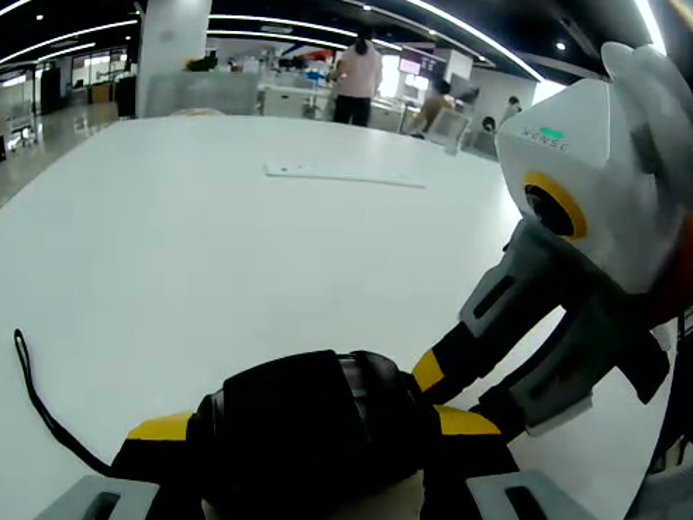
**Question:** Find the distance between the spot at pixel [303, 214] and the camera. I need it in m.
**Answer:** 0.348 m

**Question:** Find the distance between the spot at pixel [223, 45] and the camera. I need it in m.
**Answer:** 4.418 m

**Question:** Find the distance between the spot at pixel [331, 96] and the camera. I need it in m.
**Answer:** 2.747 m

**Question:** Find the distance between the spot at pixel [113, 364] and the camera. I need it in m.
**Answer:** 0.136 m

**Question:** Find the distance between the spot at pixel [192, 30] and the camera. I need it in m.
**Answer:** 3.438 m

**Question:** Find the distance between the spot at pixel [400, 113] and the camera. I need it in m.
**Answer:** 3.204 m

